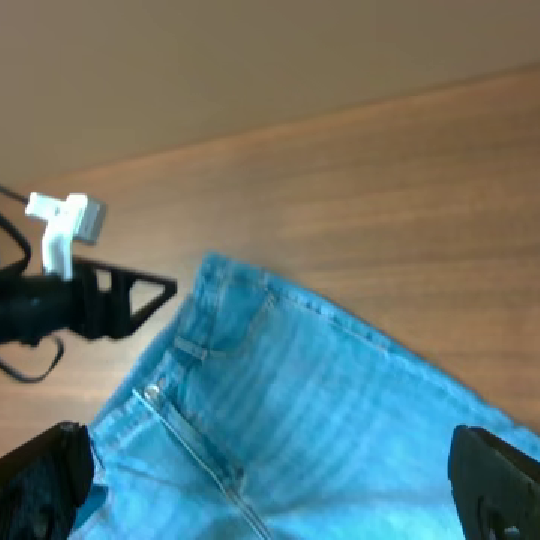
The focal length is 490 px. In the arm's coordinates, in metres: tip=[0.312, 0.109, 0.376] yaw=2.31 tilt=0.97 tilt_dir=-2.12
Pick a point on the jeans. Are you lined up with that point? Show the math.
Jeans: at (272, 428)
Where the gripper would land if lowered straight down: (444, 505)
Gap right in the image: about -0.159 m
Gap up in the image: about 0.075 m
Image right, in the arm's axes = (cos(yaw), sin(yaw)) = (cos(2.31), sin(2.31)) = (-0.674, 0.739)
Image up, in the arm's axes = (-sin(yaw), cos(yaw)) = (-0.739, -0.674)
Move = gap right * image right + gap up * image up = -0.159 * (-0.674, 0.739) + 0.075 * (-0.739, -0.674) = (0.052, -0.168) m
Goal = tip + move = (0.312, 0.109) + (0.052, -0.168) = (0.364, -0.059) m
Length of the move = sqrt(0.052^2 + (-0.168)^2) = 0.176 m
Lined up (within 0.02 m)? 0.176 >= 0.02, so no
